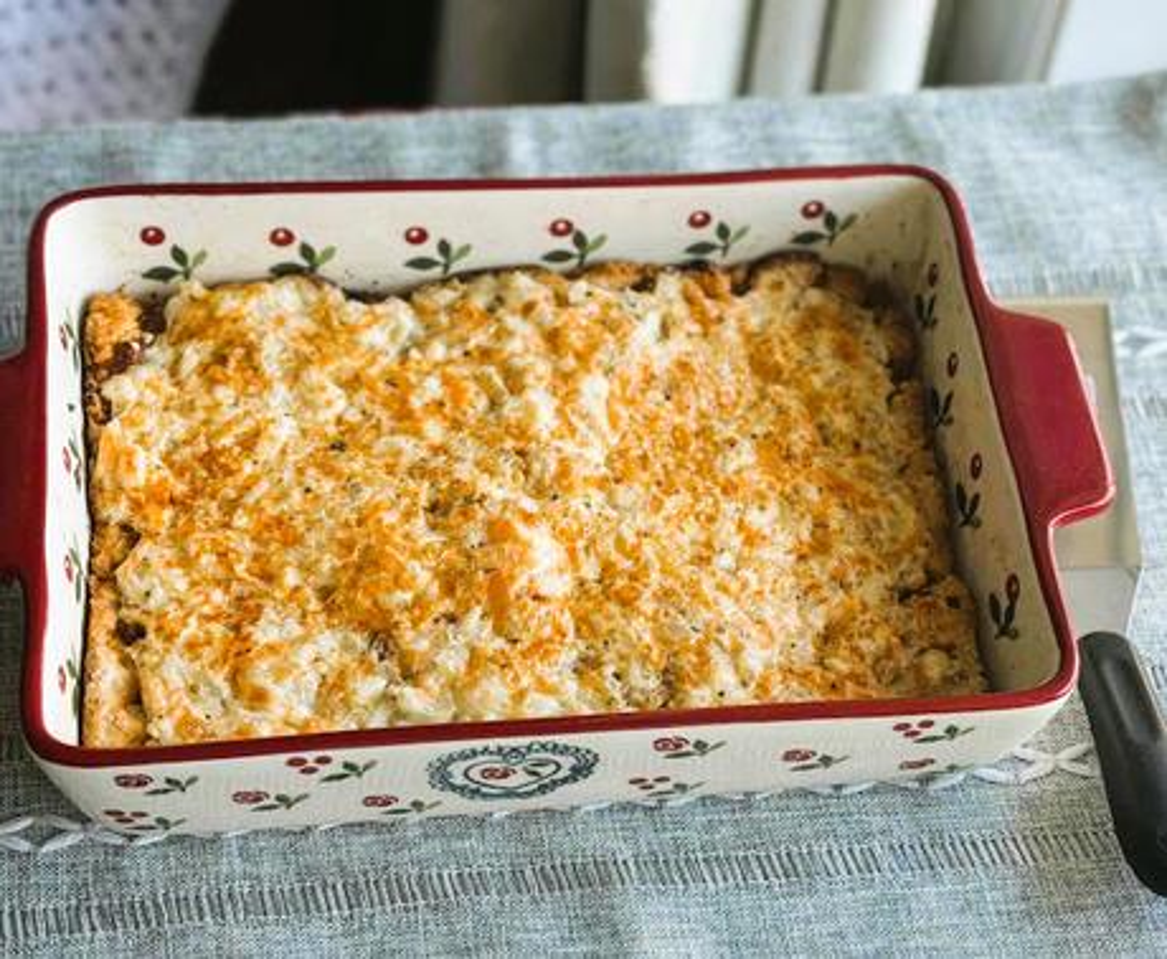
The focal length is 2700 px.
Q1. From where this photo was taken, how far away is the spot at pixel (x=455, y=128)? Use cm. Format: JSON
A1. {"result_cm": 114.5}

Q2. Depth of the red dish handle located at (x=1049, y=419) from the viewer? Use cm. Format: JSON
A2. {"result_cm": 93.7}

Q3. Work out how far the spot at pixel (x=914, y=501) is from the camera's viewpoint. Use cm. Format: JSON
A3. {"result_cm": 97.4}

Q4. How far away does the spot at pixel (x=617, y=39) sit from the point where this was shot? Use cm. Format: JSON
A4. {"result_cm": 128.4}

Q5. Could you estimate how far the spot at pixel (x=648, y=409) is from the camera? Use cm. Format: JSON
A5. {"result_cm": 98.6}

